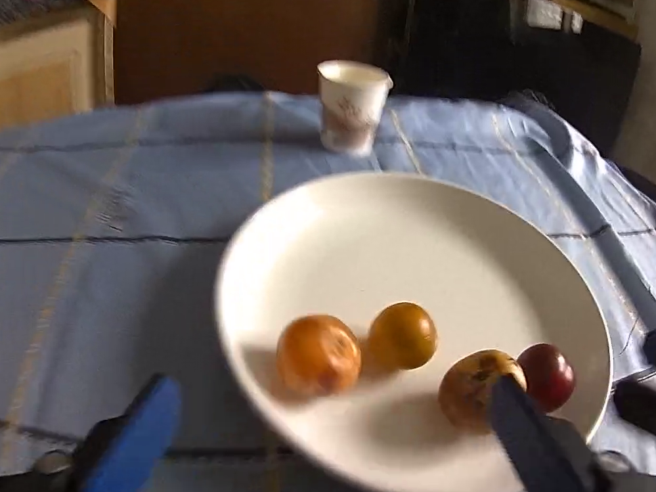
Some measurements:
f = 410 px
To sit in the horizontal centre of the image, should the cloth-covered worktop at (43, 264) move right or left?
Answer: right
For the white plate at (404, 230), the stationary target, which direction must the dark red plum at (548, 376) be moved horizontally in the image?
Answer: left
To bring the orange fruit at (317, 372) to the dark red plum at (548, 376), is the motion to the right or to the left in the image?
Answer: right
